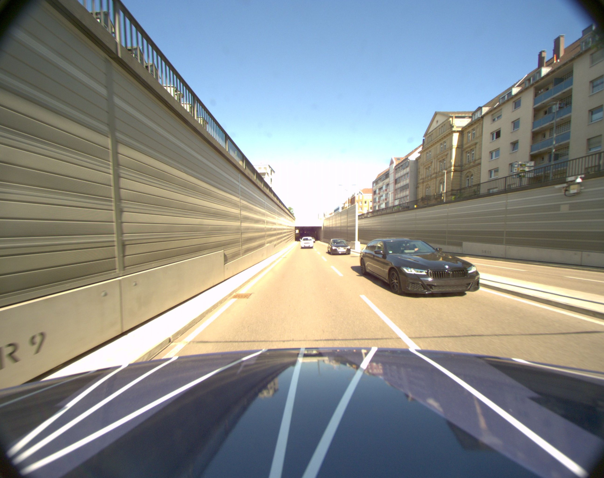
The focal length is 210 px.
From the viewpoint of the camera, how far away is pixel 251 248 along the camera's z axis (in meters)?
10.9

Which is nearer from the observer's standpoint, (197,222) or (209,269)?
(197,222)

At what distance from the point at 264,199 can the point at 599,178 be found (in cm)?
1726

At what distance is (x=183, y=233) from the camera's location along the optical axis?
4.84 metres

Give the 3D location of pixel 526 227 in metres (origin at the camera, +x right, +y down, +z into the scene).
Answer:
(14.17, -0.87, 13.45)

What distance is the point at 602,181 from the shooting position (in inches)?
393

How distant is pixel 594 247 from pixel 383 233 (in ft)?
90.7

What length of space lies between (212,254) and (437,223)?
23614mm

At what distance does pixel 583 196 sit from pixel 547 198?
1599 millimetres

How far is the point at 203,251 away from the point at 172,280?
1.50m

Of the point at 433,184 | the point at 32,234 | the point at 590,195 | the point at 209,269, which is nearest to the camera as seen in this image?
the point at 32,234

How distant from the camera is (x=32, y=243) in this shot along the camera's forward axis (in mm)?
2147

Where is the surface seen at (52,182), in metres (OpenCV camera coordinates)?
(-2.77, -0.65, 2.34)

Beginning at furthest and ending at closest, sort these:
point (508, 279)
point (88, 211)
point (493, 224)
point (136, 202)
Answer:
point (493, 224)
point (508, 279)
point (136, 202)
point (88, 211)

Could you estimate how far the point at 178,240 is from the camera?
4.66 metres

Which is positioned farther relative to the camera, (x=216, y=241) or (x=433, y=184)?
(x=433, y=184)

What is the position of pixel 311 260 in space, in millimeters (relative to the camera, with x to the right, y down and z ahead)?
(580, 1371, 15539)

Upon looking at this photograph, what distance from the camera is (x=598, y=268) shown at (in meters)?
10.1

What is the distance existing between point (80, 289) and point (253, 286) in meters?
5.23

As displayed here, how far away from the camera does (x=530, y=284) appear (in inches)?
278

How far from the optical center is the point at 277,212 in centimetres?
2164

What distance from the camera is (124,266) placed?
326 centimetres
